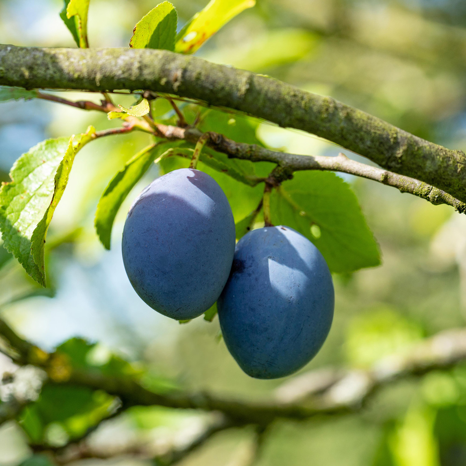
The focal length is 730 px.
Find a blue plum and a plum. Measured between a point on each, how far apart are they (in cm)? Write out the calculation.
Blue plum: pixel (179, 244), depth ≈ 18.2 cm
Plum: pixel (276, 303), depth ≈ 19.2 cm
Offset in the image plane ≈ 2.9 cm
Depth offset = 19.2 − 18.2 = 1.0 cm
Straight-line distance = √(offset in the image plane² + depth offset²) = √(2.9² + 1.0²) = 3.1 cm
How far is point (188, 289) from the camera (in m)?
0.184
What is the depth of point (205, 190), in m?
0.190
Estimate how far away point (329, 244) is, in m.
0.236
